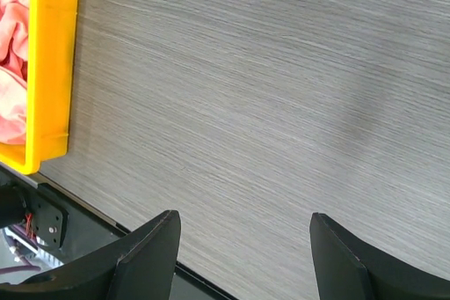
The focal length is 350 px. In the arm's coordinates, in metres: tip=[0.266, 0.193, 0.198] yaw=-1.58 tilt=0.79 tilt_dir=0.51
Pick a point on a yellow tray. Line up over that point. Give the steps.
Yellow tray: pixel (53, 0)
Going straight down, the gripper lands at: (336, 158)
Error right in the picture ~ -0.299 m
Error up in the picture ~ 0.155 m
Picture right, in the arm's axes = (cos(yaw), sin(yaw)) = (cos(-1.58), sin(-1.58)) = (-0.009, -1.000)
Picture up, in the arm's axes = (-sin(yaw), cos(yaw)) = (1.000, -0.009)
Move = error right * picture right + error up * picture up = -0.299 * (-0.009, -1.000) + 0.155 * (1.000, -0.009) = (0.158, 0.298) m
Target = tip + move = (0.266, 0.193) + (0.158, 0.298) = (0.424, 0.491) m
Length of the move = sqrt(0.158**2 + 0.298**2) = 0.337 m
Already lined up (within 0.02 m)? 0.337 >= 0.02, so no
